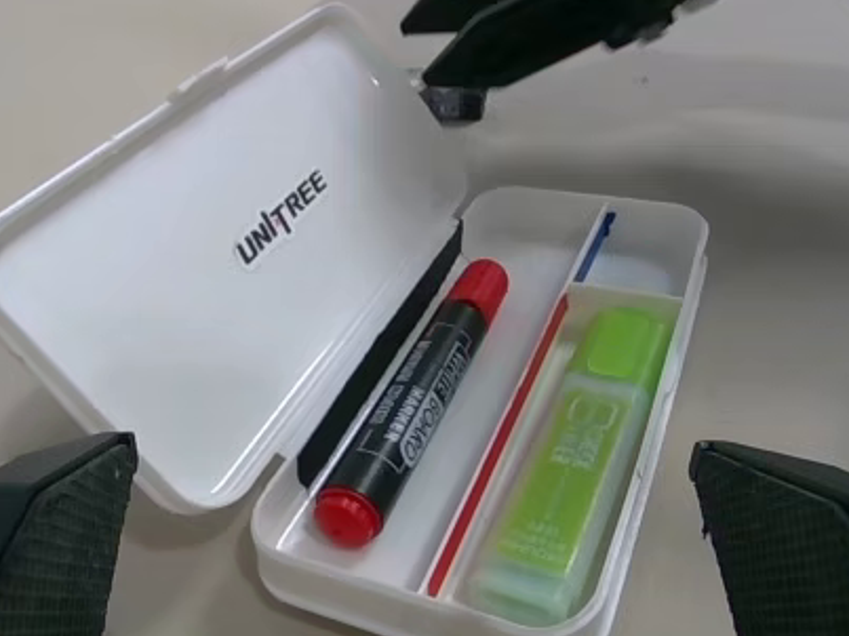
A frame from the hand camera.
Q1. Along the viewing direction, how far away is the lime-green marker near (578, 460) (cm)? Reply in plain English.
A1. Relative to the camera, the lime-green marker near (578, 460) sits at a depth of 20.8 cm.

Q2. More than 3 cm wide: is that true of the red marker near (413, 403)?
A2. no

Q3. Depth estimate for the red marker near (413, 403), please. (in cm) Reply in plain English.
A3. Relative to the camera, the red marker near (413, 403) sits at a depth of 23.6 cm.

